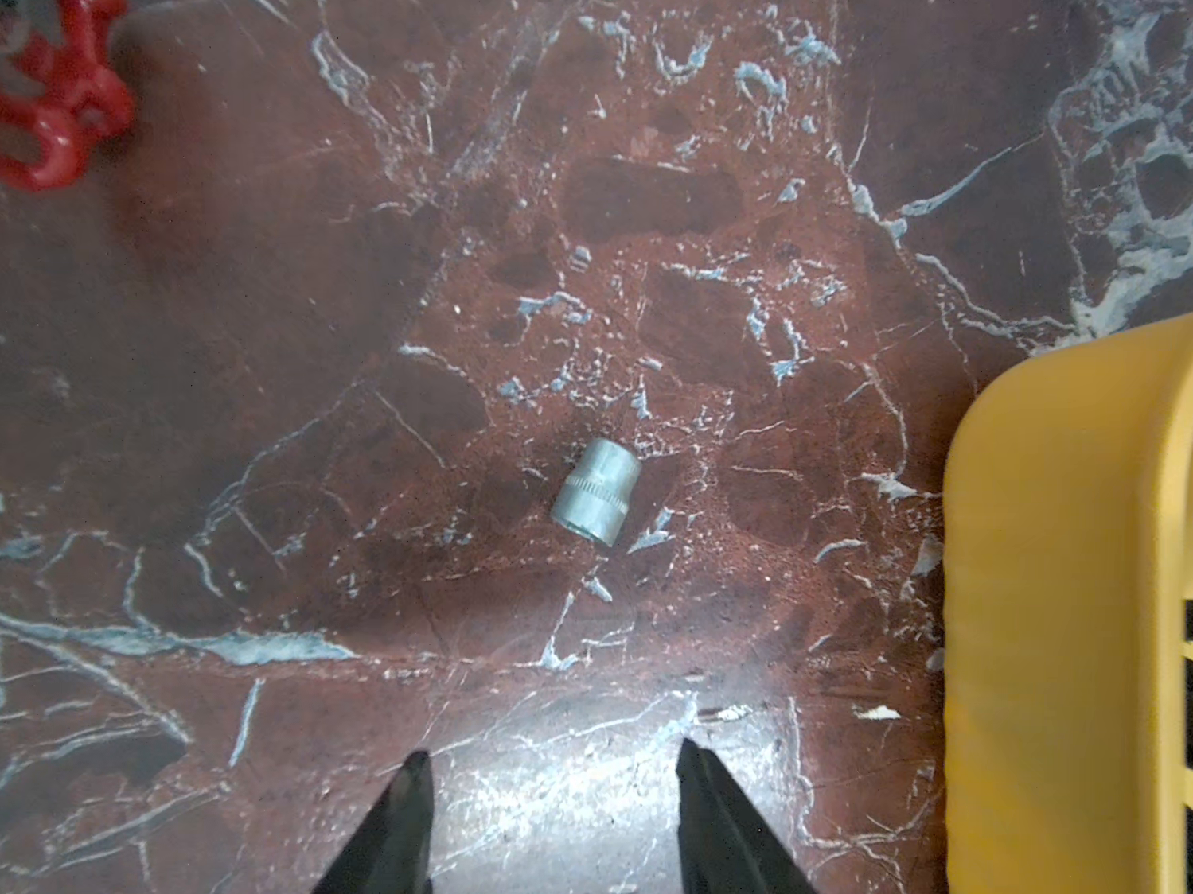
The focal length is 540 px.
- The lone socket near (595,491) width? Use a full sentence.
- A grasp on the lone socket near (595,491) requires a jaw opening of about 1.7 cm.
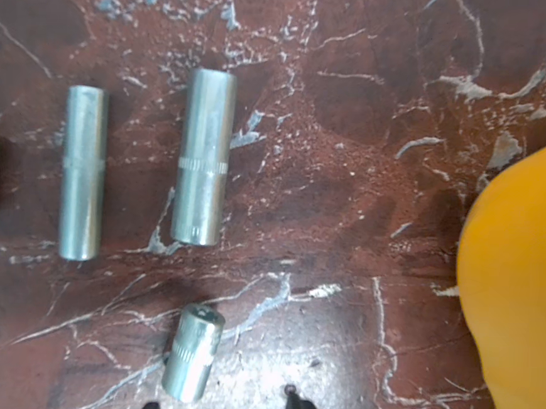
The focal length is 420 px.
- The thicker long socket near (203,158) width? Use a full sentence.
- A grasp on the thicker long socket near (203,158) requires a jaw opening of about 1.5 cm.
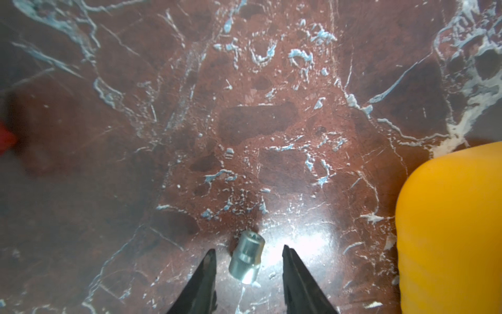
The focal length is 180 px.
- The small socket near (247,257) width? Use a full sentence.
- A grasp on the small socket near (247,257) requires a jaw opening of about 1.7 cm.
